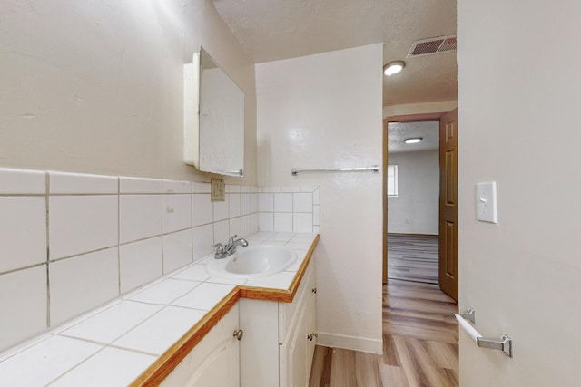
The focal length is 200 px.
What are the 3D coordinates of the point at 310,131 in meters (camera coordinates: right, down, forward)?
(0.16, -0.49, 1.63)

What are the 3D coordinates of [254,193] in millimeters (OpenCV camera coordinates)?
(-288, 0, 1646)

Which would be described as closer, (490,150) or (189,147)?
(490,150)

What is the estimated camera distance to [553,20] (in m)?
0.37

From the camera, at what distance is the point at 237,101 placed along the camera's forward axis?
1283mm

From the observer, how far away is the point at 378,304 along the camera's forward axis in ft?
4.94

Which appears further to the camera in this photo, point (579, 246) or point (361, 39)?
point (361, 39)

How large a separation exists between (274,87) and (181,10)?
33.5 inches

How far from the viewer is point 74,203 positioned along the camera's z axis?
52 centimetres

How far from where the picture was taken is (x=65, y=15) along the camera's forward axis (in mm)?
526

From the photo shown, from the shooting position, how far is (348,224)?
5.14ft

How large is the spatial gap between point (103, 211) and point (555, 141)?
1.04 m

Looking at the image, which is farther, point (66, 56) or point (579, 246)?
point (66, 56)

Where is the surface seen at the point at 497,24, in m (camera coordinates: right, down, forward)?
(0.50, -0.41, 0.50)

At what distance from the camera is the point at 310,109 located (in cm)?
163

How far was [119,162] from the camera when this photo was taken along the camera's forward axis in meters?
0.65

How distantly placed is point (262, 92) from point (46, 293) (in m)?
1.67

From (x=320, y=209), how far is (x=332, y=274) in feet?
1.66

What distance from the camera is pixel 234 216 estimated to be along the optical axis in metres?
1.32

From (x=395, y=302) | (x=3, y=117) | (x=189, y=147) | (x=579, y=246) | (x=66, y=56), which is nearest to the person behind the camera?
(x=579, y=246)

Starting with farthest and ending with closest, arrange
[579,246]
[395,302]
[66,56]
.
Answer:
[395,302] → [66,56] → [579,246]

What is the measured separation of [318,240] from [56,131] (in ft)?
4.64

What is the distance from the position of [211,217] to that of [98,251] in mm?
519
